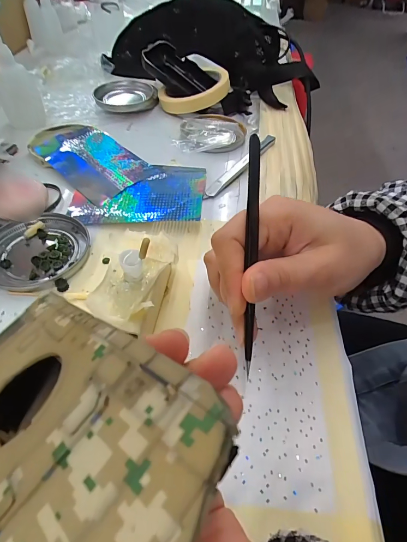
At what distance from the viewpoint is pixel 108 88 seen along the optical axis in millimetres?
442

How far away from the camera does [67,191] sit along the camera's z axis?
11.99 inches

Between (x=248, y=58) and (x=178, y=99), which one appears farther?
(x=248, y=58)

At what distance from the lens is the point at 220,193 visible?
1.034 feet

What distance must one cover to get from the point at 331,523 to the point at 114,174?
310 mm

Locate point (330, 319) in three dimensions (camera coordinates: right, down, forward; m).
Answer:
(0.089, 0.034, 0.221)

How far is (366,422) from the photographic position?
0.347 m

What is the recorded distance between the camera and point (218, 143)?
0.364 meters

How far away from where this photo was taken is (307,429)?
0.176m

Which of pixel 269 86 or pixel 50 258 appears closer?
pixel 50 258

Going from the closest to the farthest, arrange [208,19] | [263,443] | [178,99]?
[263,443]
[178,99]
[208,19]

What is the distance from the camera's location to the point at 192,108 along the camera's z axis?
40.9 centimetres

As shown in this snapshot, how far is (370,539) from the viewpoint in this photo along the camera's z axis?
0.147 metres

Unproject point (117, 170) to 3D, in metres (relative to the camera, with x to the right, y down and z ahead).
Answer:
(-0.087, -0.102, 0.321)

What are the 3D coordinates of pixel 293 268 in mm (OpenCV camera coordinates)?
(50, -1, 175)

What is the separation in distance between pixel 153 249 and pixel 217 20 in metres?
0.419

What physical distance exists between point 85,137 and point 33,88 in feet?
0.293

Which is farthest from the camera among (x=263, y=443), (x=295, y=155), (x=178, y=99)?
(x=178, y=99)

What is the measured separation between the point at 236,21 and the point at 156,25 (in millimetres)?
132

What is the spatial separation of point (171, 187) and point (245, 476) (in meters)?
0.242

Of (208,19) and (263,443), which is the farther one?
(208,19)

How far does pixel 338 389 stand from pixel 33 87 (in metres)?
0.434

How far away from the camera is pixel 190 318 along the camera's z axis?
0.727 ft
